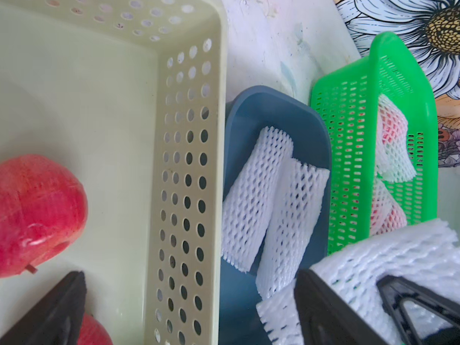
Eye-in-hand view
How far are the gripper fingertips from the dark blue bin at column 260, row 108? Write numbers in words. Eight inches.
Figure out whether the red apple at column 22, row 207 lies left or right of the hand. Left.
